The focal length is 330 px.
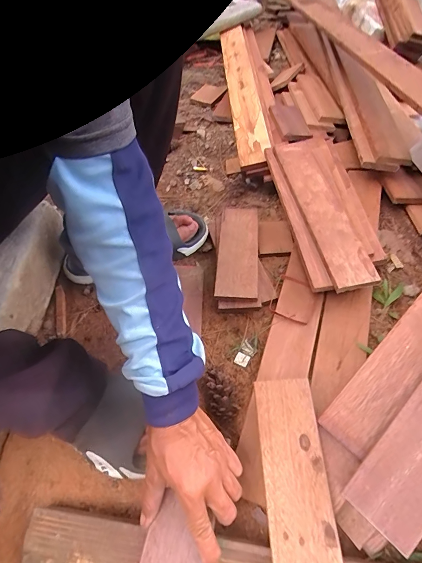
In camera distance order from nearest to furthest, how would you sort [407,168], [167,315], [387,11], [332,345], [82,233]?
[82,233] → [167,315] → [332,345] → [407,168] → [387,11]

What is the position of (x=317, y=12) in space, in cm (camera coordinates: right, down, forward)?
(26.6, -66.8, 83.4)

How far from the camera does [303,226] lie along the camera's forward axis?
1.779 feet

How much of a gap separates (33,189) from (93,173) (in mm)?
242

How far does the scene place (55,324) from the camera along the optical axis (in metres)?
0.550

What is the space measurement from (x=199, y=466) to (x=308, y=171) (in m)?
0.484

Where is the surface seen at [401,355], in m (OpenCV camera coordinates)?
(0.215, 0.083, 0.377)

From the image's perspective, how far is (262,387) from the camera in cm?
39.7

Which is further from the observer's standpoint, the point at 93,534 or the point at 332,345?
the point at 332,345

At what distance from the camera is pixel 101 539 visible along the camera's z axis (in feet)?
1.137

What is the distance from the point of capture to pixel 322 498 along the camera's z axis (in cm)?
33.4

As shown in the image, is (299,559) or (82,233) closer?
(82,233)

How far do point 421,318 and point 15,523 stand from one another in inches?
20.64

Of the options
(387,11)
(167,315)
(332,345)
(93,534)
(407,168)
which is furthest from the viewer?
(387,11)

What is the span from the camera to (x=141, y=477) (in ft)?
1.310

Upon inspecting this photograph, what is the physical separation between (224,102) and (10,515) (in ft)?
2.999

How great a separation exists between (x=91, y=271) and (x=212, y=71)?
3.047 feet

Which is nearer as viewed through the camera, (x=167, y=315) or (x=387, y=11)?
(x=167, y=315)

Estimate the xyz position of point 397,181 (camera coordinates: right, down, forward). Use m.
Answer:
(0.360, -0.194, 0.647)

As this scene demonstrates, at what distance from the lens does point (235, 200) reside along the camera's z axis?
686 millimetres

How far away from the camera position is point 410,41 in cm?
82.1

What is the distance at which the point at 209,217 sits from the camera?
0.662m

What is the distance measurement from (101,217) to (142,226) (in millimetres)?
34
